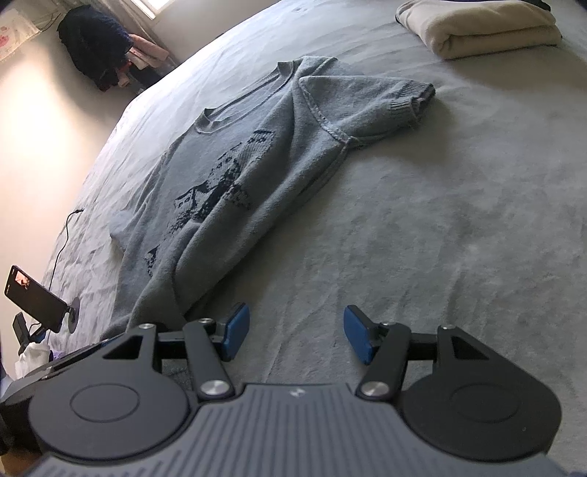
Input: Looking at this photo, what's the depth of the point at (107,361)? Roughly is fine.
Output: Around 2 in.
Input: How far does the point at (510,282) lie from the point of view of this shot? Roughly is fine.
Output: Around 5 in.
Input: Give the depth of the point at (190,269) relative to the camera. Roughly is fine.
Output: Around 8 in.
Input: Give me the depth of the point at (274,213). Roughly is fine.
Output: Around 8 in.
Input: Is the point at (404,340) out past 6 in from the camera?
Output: No.
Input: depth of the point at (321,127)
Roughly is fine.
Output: Around 10 in.
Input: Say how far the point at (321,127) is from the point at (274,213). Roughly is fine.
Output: Around 4 in.
